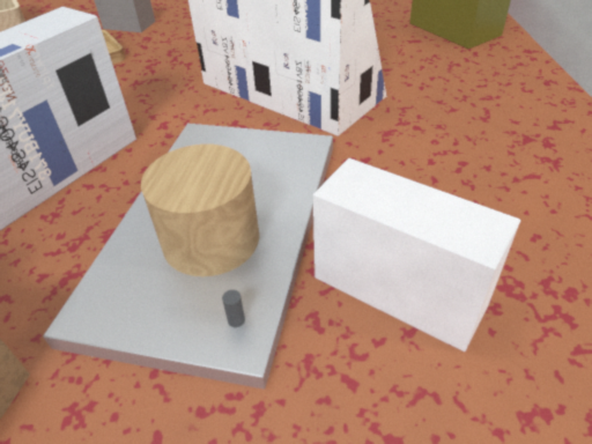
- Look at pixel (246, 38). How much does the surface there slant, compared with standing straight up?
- 0 degrees.
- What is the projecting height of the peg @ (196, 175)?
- 4.5 cm.
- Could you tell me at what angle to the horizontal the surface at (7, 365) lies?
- 90 degrees.
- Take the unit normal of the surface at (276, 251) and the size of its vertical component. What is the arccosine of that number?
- 0 degrees.
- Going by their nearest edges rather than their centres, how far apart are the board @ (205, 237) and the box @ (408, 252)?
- 1.0 cm.
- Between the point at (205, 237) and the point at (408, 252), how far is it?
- 9.4 cm.
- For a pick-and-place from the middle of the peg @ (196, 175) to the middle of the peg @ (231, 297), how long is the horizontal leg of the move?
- 5.7 cm.
